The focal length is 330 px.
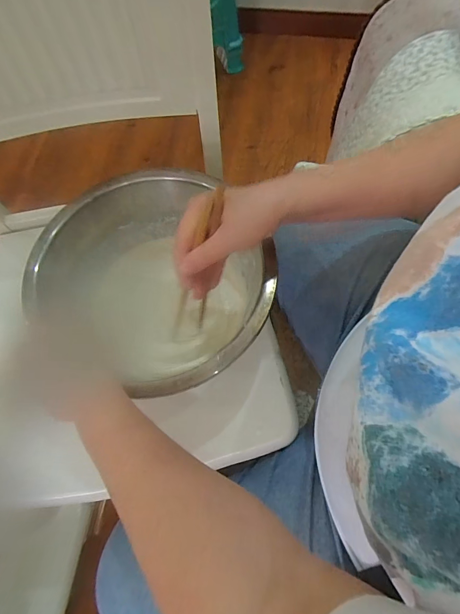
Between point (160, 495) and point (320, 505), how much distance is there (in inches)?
8.41

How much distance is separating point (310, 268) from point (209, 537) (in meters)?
0.332

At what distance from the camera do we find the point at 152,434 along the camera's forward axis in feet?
0.751

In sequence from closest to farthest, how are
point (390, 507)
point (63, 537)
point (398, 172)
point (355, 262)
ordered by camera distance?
point (390, 507) → point (398, 172) → point (355, 262) → point (63, 537)

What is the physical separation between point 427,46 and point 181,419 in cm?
56.4

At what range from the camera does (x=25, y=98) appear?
1.356 feet

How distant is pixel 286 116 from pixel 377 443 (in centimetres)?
113.2

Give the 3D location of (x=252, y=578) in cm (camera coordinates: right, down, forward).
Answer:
(1.1, 12.6, 15.5)

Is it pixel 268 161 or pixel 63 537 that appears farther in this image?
pixel 268 161

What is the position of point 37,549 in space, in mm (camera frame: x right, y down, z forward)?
(-370, 464, 639)

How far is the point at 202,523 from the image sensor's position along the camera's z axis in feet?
0.583

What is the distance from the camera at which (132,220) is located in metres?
0.456

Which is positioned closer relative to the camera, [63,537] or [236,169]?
[63,537]

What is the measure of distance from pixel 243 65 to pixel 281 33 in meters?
0.161

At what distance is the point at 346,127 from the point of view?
0.536m

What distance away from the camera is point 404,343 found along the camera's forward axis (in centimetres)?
18.9

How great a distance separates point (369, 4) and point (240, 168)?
0.684 metres

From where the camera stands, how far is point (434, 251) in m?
0.205

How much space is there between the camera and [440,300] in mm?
190

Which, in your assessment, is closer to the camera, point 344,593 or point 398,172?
point 344,593

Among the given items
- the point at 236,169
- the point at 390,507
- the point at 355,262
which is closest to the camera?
the point at 390,507

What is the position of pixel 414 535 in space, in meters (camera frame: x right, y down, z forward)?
(0.072, 0.089, 0.130)

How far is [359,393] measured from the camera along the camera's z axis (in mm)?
206
